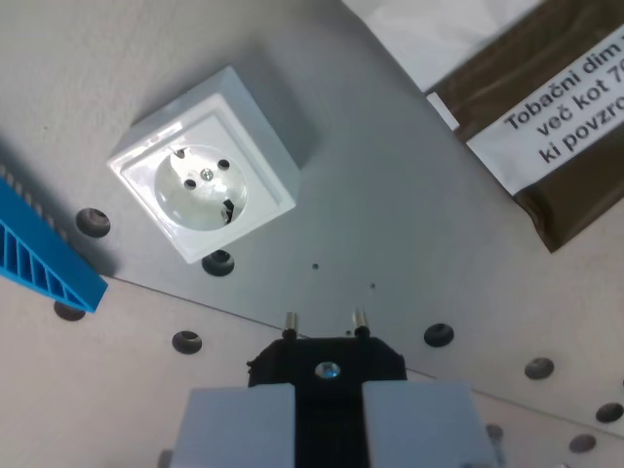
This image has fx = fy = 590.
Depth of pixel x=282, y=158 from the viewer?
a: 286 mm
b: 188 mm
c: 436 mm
a
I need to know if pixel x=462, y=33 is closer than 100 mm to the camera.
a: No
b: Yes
a
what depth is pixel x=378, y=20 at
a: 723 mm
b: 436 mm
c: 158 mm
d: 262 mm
d
